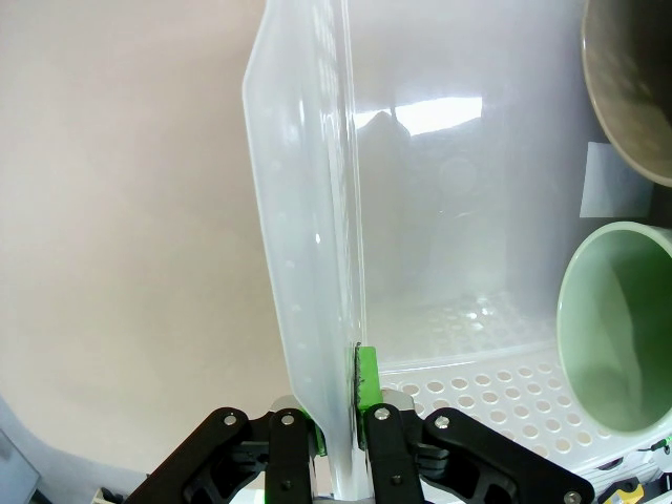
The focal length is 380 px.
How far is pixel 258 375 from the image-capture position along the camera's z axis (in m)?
0.225

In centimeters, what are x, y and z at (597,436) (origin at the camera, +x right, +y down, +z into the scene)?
(14.3, 9.8, 15.6)

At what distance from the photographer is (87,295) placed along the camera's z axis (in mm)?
210

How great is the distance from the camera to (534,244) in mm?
203

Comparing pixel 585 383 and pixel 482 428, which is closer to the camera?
pixel 482 428

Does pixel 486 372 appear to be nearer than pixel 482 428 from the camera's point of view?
No

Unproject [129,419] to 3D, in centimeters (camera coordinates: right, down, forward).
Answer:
(-17.3, 13.6, 26.7)

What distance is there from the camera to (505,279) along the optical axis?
20.8 cm

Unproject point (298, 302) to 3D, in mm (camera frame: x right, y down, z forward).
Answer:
(-8, 10, 81)

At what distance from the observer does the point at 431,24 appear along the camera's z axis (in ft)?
0.457

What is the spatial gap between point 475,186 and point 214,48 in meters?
0.145

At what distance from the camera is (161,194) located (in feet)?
0.576

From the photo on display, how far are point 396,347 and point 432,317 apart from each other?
0.028 metres

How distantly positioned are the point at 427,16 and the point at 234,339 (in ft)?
0.643

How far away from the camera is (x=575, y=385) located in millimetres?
170

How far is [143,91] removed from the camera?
0.498 feet

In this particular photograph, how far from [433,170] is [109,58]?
0.174 meters

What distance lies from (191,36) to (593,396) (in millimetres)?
269

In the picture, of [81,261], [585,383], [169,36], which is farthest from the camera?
[81,261]

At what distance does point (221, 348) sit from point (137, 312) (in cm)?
5.8

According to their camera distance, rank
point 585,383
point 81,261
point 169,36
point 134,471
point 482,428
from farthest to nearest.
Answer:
point 134,471 > point 81,261 > point 585,383 > point 169,36 > point 482,428

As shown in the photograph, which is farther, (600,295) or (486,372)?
(486,372)

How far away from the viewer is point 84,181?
0.571 ft
